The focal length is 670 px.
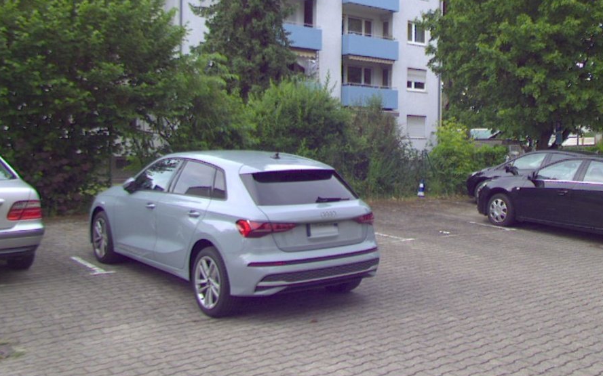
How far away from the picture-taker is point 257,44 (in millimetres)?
22143

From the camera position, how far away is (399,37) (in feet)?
129

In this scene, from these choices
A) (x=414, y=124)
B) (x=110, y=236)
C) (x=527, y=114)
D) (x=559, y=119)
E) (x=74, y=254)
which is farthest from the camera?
(x=414, y=124)

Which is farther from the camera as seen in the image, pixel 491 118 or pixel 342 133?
pixel 491 118

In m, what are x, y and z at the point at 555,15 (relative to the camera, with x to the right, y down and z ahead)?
(7.63, -5.00, 19.60)

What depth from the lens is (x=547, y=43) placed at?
22.2 metres

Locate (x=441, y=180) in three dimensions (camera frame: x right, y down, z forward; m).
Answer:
(3.97, -0.21, 18.72)

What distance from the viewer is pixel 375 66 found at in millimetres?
39784

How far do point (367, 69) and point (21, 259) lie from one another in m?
34.8

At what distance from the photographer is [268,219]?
5.97 meters

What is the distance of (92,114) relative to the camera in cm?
1256

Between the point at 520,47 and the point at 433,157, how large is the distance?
163 inches

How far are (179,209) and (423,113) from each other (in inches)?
1394

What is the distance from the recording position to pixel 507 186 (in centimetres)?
1279

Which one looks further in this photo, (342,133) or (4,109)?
(342,133)

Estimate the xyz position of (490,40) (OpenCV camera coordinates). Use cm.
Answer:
(580, -433, 2004)

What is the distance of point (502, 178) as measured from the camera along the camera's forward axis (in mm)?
12900

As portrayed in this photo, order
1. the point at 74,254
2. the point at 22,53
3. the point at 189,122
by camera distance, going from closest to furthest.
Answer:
the point at 74,254
the point at 22,53
the point at 189,122

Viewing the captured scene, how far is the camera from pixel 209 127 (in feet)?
47.4

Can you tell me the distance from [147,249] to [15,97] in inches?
208

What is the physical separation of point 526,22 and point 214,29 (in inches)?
405

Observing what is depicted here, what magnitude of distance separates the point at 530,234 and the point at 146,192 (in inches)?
283
